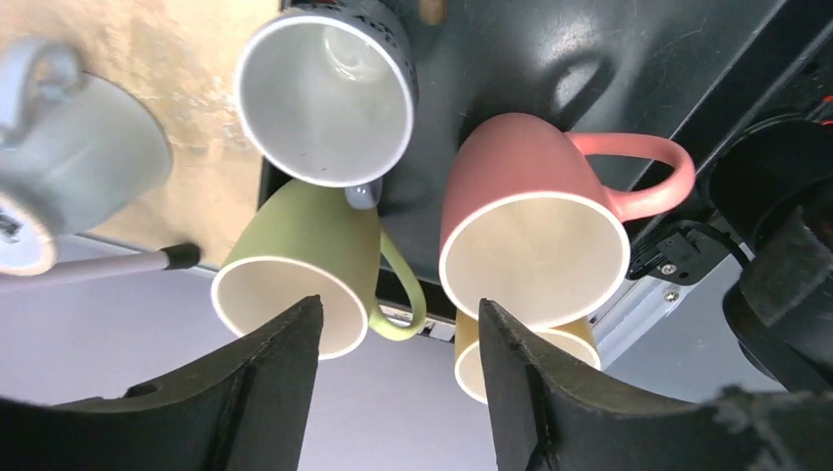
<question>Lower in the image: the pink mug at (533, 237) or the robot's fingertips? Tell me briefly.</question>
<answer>The robot's fingertips are lower in the image.</answer>
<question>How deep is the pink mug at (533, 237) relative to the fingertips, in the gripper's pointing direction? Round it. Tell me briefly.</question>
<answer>The gripper's remaining advance to be level with the pink mug at (533, 237) is 3 in.</answer>
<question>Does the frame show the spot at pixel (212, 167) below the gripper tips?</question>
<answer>No.</answer>
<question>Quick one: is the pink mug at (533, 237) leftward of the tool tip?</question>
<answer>no</answer>
